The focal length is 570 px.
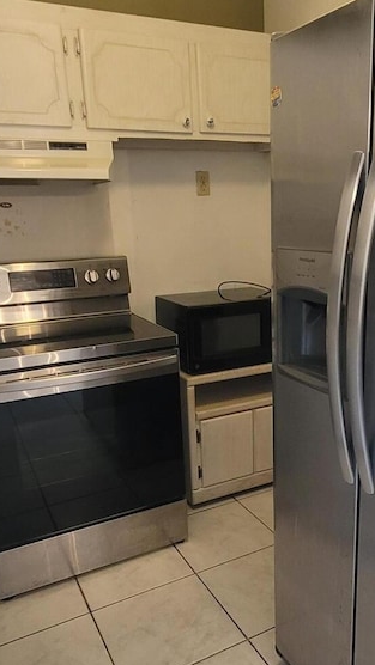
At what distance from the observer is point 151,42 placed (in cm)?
232

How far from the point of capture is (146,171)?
2749mm

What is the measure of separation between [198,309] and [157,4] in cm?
136

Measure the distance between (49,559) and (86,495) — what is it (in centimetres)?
27

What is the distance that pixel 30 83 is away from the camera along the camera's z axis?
7.08 feet

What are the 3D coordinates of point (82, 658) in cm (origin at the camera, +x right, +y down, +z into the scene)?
(-33, 104, 181)

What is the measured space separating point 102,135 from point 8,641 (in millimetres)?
1830

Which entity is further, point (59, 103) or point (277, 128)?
point (59, 103)

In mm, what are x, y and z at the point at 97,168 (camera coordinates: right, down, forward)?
(-324, -610, 2237)

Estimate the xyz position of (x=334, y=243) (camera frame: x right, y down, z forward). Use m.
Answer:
(0.29, -0.17, 1.12)

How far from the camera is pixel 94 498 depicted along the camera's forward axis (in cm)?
216

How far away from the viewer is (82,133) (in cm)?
225

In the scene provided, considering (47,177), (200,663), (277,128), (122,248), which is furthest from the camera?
(122,248)

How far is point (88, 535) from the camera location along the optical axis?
2.18 meters

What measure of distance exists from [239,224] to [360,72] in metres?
1.91

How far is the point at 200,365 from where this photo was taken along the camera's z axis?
8.28ft

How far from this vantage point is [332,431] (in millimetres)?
1280

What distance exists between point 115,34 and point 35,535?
1877 millimetres

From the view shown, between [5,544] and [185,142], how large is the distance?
1.77 metres

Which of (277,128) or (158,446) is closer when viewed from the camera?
(277,128)

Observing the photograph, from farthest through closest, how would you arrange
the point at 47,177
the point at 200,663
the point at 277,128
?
the point at 47,177, the point at 200,663, the point at 277,128

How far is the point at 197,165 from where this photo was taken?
2852mm

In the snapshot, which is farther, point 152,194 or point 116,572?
point 152,194
